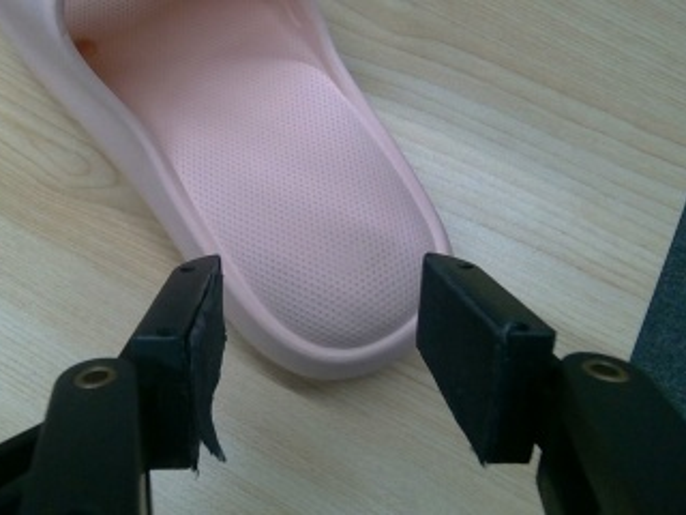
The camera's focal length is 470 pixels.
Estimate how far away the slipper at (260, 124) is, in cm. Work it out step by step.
Real size ≈ 8.9 cm
Endpoints: (153, 210), (340, 62)
Size in the image = √((340 − 153)² + (210 − 62)²) = 238 px
Distance = focal length × real size ÷ size in the image = 470 × 8.9 ÷ 238 = 17.6 cm
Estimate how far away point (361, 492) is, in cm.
17.1
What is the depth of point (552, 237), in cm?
19.4
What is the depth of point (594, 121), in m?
0.21
